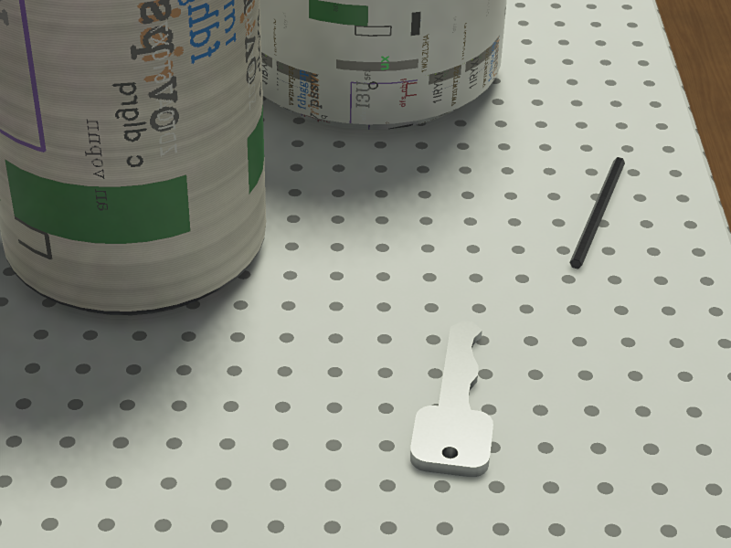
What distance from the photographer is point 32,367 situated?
37.1 centimetres

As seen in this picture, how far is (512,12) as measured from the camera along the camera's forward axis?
520 mm

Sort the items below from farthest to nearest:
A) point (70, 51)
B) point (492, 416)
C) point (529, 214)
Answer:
point (529, 214) → point (492, 416) → point (70, 51)

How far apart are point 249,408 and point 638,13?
0.241m

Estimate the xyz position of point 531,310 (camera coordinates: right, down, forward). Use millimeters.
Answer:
(45, 10, 393)

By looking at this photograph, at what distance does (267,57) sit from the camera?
45.1 cm

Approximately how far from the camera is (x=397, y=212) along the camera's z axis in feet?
1.397

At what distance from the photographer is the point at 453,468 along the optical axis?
0.344m

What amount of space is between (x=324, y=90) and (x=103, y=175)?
111mm

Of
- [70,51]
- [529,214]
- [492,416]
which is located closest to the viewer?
[70,51]

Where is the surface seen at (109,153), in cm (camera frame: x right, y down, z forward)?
(-6.2, -2.9, 34.9)

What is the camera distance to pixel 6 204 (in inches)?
14.80

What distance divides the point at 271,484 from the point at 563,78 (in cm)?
20.5

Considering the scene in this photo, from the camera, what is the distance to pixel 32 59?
0.335m

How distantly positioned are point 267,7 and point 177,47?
4.23 inches

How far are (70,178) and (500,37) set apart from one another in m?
0.169

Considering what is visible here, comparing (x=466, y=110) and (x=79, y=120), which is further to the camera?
(x=466, y=110)

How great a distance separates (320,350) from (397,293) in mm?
31

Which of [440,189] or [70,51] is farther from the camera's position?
[440,189]

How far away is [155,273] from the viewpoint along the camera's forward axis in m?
0.375

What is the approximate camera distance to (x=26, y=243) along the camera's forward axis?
0.378 metres

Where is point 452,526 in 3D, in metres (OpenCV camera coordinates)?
(0.020, 0.058, 0.333)

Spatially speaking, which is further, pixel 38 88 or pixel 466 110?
pixel 466 110
